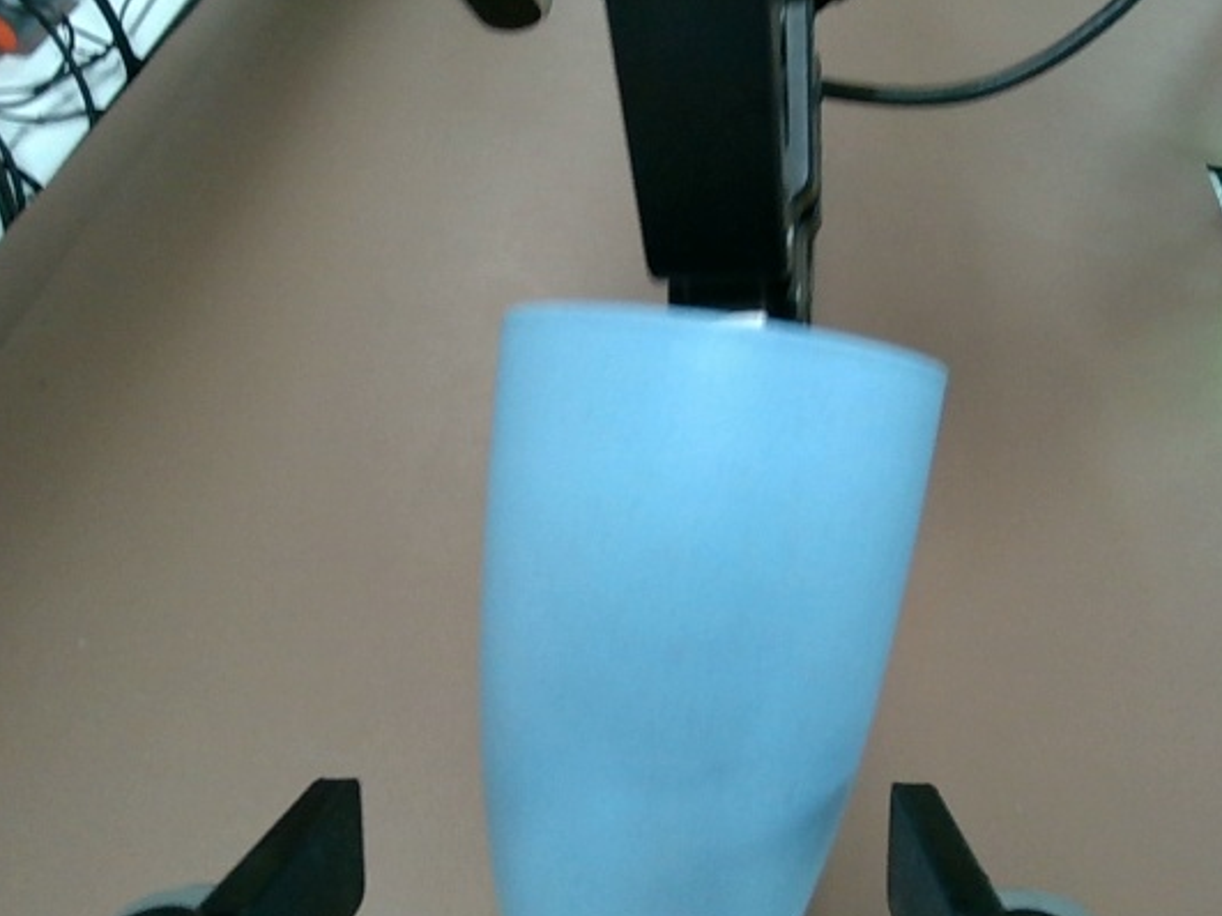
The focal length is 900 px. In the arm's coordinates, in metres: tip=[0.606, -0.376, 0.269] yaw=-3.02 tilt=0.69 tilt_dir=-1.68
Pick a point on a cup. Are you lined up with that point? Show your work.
Cup: at (705, 680)
Going straight down, the gripper lands at: (630, 798)
Error right in the image ≈ 0.008 m
Error up in the image ≈ 0.010 m
Image right, in the arm's axes = (cos(yaw), sin(yaw)) = (cos(-3.02), sin(-3.02)) = (-0.993, -0.121)
Image up, in the arm's axes = (-sin(yaw), cos(yaw)) = (0.121, -0.993)
Move = error right × image right + error up × image up = 0.008 × (-0.993, -0.121) + 0.010 × (0.121, -0.993) = (-0.007, -0.011) m
New position = tip + move = (0.606, -0.376) + (-0.007, -0.011) = (0.599, -0.387) m
Distance to move = √((-0.007)² + (-0.011)²) = 0.013 m
Lined up (within 0.02 m)? 0.013 < 0.02, so yes
